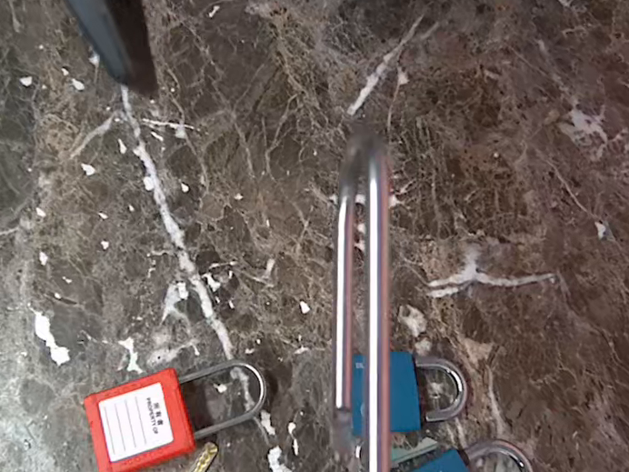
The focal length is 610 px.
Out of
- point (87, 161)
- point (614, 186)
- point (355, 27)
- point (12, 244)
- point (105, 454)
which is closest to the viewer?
point (105, 454)

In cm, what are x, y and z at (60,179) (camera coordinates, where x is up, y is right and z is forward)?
(2.9, -14.6, 34.5)

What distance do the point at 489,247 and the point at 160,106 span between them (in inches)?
8.13

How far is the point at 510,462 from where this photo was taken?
1.024ft

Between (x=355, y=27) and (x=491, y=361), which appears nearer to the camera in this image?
(x=491, y=361)

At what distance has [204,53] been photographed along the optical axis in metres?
0.384

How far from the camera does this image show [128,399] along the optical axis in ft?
0.937

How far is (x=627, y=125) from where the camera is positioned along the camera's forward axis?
391mm

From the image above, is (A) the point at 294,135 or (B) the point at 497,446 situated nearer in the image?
(B) the point at 497,446

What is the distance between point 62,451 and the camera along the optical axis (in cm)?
29.3

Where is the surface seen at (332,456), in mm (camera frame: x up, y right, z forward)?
(-105, 8, 305)

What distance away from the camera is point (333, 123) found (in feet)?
1.227

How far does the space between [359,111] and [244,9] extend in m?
0.099

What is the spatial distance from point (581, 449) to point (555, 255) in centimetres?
9.9

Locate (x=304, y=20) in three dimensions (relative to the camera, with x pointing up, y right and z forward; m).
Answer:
(0.127, -0.008, 0.400)

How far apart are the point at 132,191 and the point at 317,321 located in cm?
12.6

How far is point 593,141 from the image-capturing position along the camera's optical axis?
0.386 metres

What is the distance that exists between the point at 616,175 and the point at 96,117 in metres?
0.309

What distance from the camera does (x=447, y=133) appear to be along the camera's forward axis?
378 mm

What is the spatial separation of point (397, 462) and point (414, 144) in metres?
0.172

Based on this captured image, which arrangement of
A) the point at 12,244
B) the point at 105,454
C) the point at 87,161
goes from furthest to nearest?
the point at 87,161
the point at 12,244
the point at 105,454

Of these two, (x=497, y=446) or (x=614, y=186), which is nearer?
(x=497, y=446)

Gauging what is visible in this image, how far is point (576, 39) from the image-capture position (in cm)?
41.2
